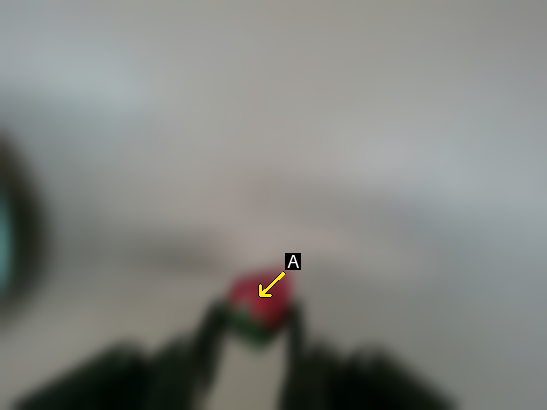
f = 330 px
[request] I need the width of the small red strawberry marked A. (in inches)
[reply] 1.1
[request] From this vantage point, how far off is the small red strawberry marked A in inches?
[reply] 5.7
